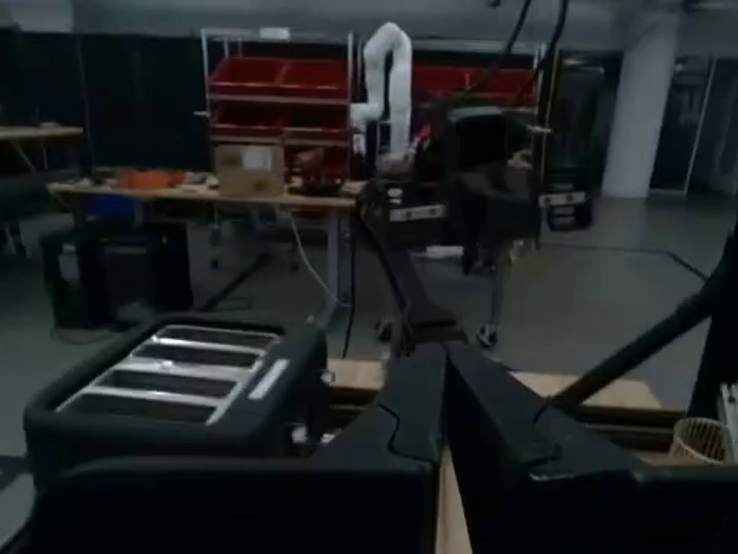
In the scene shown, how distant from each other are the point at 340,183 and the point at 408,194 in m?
2.792

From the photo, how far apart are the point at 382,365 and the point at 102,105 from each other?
470.8 centimetres

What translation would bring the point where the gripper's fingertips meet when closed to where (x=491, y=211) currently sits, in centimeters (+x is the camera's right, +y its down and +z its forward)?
(7.5, -7.0, 26.6)

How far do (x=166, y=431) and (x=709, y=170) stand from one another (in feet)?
21.320

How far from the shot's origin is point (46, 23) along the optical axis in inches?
182.77

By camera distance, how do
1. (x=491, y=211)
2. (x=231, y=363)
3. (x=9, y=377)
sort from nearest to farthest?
(x=491, y=211) → (x=231, y=363) → (x=9, y=377)

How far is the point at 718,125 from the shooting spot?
204.31 inches

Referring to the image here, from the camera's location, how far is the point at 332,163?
11.167ft

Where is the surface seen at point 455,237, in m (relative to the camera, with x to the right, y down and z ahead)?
(0.074, -0.033, 0.418)

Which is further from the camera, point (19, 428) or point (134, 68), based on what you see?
point (134, 68)

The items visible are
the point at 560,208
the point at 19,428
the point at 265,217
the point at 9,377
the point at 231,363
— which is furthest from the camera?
the point at 265,217

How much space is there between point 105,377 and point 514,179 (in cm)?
42.4

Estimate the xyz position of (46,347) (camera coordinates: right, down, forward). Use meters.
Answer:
(-1.714, 0.374, 2.766)

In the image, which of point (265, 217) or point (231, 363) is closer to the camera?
point (231, 363)

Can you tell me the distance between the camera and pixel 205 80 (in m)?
4.639

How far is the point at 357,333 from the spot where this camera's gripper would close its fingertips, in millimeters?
2800

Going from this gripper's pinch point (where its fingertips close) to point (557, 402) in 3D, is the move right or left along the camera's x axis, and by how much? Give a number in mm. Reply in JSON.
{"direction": "right", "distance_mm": 230}

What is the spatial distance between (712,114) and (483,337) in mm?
4491

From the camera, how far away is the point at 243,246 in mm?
4451

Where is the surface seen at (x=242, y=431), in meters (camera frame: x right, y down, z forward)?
(-0.101, 0.125, 0.408)

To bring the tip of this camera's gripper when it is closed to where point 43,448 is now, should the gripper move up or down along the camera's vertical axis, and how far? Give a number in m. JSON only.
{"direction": "down", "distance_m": 0.121}

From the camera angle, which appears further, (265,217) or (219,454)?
(265,217)

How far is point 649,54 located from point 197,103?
14.872ft

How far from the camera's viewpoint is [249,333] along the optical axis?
0.592m

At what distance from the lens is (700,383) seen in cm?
59.2

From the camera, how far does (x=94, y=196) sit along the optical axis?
299.4 cm

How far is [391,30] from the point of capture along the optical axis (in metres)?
2.399
